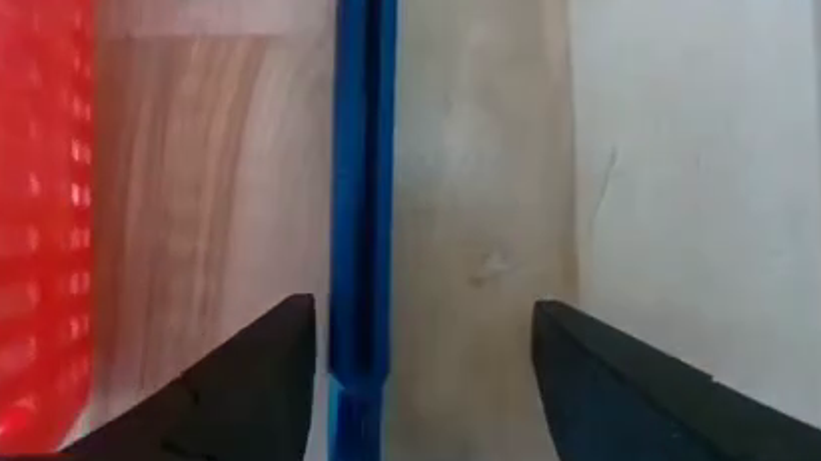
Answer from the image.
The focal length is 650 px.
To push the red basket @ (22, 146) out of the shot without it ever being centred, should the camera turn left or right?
right

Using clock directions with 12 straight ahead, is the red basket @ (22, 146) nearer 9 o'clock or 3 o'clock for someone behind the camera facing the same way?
9 o'clock

